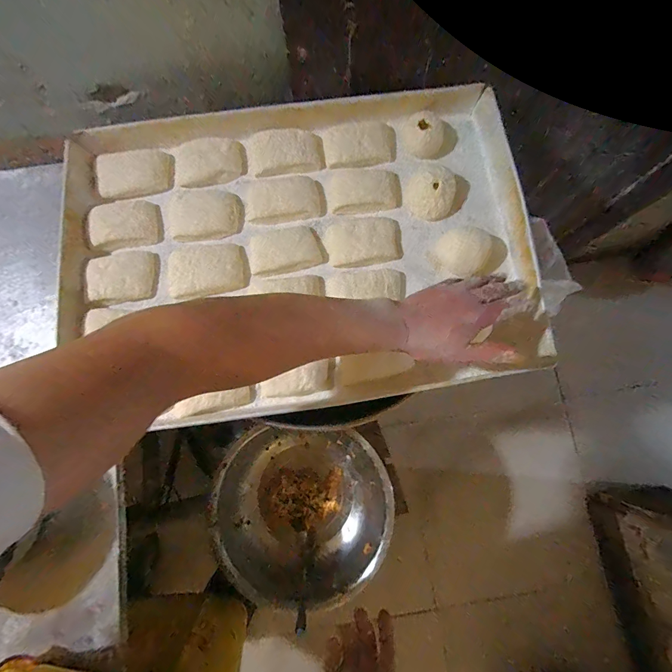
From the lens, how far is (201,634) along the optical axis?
0.59 meters

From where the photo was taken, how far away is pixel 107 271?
0.47 m

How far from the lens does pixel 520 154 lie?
2.649 ft

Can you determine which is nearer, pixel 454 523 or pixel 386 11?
pixel 386 11

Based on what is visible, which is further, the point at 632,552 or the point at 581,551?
the point at 581,551

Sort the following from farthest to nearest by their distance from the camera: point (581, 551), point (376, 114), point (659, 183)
point (581, 551), point (659, 183), point (376, 114)

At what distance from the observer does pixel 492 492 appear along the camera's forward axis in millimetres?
1285

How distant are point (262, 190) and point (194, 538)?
67.4 centimetres

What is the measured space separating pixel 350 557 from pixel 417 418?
0.59m

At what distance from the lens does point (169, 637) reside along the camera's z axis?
0.56 m

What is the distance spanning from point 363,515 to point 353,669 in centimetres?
38.6

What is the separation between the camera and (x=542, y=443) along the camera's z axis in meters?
1.32

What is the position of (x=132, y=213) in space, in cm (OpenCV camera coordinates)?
(-29.8, -18.0, 50.1)

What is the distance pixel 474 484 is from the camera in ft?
4.24

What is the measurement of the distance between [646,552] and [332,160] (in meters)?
1.42

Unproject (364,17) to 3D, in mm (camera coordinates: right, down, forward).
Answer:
(35, -393, 420)

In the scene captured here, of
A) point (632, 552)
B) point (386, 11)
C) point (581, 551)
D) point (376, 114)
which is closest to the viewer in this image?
point (386, 11)

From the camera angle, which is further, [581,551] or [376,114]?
[581,551]

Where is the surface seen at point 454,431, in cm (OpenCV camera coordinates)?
(44.4, 35.7, 128.0)

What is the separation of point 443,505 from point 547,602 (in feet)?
1.51

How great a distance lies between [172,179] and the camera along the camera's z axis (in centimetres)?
51.3

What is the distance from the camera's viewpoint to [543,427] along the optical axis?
4.200 ft

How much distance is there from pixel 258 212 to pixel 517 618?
163.8 centimetres
